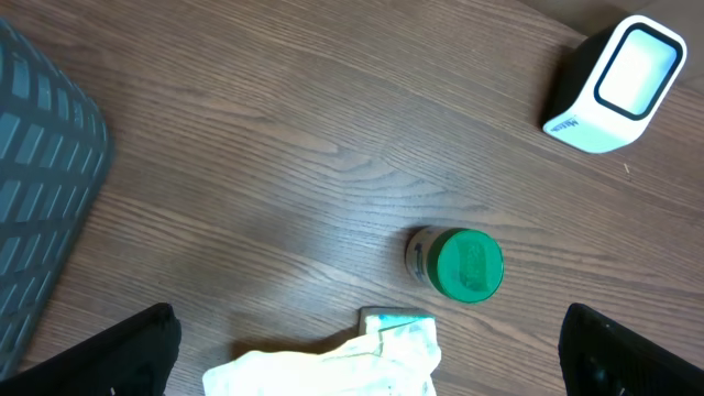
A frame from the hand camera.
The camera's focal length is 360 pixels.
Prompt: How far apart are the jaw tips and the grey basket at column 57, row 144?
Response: 24.1 cm

